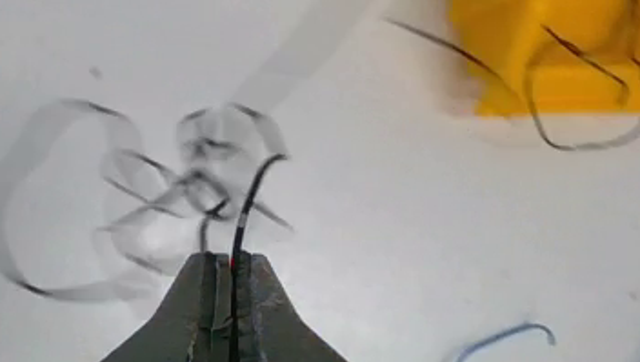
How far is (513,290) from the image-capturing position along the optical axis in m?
0.414

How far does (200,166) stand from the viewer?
36.8 cm

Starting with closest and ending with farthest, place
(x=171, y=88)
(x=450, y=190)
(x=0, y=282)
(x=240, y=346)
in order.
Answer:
(x=240, y=346), (x=0, y=282), (x=171, y=88), (x=450, y=190)

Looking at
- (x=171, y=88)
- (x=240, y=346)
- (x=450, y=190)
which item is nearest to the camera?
(x=240, y=346)

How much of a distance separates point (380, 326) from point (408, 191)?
0.068 m

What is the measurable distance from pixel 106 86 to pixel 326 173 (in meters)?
0.113

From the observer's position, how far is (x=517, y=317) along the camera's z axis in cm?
41.4

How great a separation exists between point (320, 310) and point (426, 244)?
63 mm

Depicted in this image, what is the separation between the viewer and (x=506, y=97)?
37.3 cm

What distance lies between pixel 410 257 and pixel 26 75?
0.203 metres

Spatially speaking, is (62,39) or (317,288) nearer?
(62,39)

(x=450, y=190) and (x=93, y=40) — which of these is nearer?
(x=93, y=40)

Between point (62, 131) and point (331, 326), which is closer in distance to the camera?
point (62, 131)

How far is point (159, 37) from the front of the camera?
0.365 meters

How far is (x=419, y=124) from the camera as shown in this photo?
0.403m

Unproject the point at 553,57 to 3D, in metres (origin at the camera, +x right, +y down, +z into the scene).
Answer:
(0.108, -0.058, 0.380)

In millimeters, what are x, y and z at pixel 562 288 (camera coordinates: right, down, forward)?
(124, 55, 423)

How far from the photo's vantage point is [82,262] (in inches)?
13.73

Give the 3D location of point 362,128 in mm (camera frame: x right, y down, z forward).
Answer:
(20, -26, 394)

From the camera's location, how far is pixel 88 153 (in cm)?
35.2

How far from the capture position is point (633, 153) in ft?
1.446

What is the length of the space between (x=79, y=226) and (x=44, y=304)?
3.8 centimetres

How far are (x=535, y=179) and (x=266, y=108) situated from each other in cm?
14.7
